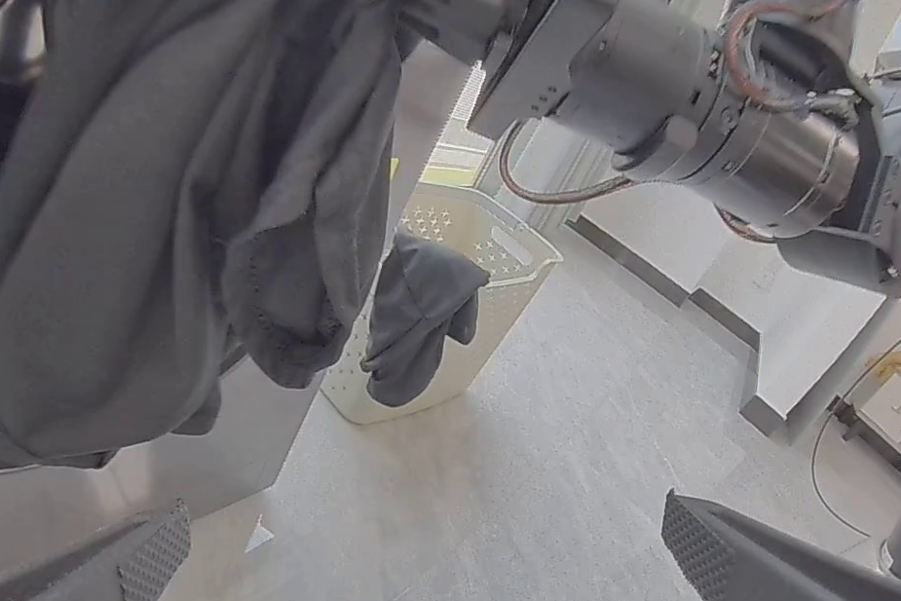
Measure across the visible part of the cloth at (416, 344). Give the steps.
Physical size ≈ 22.6 cm
Endpoints: (401, 405), (441, 245)
Apparent size = √((441 - 401)² + (405 - 245)²) = 165 px
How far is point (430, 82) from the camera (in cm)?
37.3
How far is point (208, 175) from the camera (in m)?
0.17
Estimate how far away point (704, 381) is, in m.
1.64
